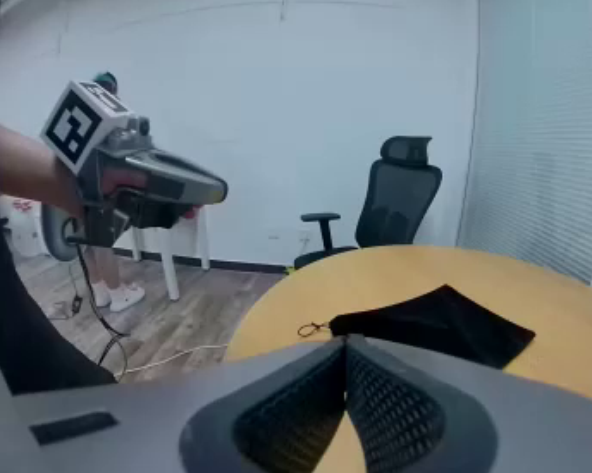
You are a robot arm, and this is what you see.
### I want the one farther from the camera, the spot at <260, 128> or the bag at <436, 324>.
the spot at <260, 128>

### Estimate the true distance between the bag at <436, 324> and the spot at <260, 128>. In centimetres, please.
around 170.1cm

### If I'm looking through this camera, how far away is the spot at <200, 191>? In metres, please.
around 0.260m

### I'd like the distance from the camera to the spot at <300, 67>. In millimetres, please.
around 1568mm

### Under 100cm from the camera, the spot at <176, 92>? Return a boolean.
false

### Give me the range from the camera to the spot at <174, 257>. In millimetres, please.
around 2298mm

